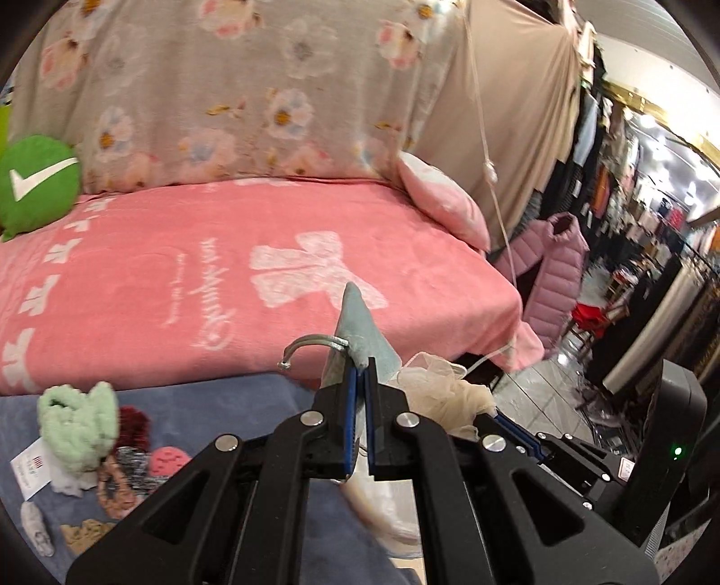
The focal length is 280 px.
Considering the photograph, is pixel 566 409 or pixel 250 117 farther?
pixel 566 409

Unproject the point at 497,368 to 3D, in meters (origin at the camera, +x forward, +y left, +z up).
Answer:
(0.858, -0.476, -0.266)

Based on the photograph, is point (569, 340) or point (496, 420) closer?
point (496, 420)

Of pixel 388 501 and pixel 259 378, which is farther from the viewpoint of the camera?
pixel 259 378

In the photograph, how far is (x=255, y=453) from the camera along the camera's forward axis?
6.8 centimetres

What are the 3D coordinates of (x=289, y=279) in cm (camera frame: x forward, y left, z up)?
(47.4, 12.5, 2.2)

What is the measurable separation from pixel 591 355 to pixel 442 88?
7.868 ft

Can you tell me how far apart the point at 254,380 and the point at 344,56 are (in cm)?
91.9

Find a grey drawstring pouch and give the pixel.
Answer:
(357, 328)

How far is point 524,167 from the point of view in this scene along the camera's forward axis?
104.9 centimetres

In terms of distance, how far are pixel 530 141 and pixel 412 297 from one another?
1.098 metres

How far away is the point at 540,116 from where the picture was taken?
88.9 cm

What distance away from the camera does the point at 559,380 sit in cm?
160.4

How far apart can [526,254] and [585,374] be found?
148.4 cm

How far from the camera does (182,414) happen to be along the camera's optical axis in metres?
0.279

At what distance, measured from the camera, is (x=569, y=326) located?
1922mm

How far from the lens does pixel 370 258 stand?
61.1 centimetres

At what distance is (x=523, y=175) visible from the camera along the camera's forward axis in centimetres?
107.0
